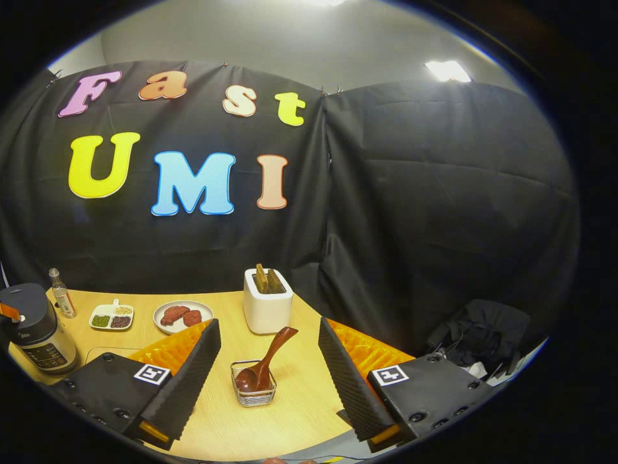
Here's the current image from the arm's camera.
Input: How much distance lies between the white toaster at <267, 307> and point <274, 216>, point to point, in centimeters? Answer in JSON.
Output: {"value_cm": 62.6}
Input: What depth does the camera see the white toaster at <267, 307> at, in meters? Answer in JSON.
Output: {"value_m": 0.529}
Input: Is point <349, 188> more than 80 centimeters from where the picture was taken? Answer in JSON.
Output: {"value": true}
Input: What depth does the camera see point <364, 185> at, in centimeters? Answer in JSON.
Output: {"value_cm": 105.6}
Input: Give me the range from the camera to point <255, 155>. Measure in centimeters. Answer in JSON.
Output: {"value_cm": 93.8}
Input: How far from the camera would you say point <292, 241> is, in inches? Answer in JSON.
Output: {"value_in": 44.3}
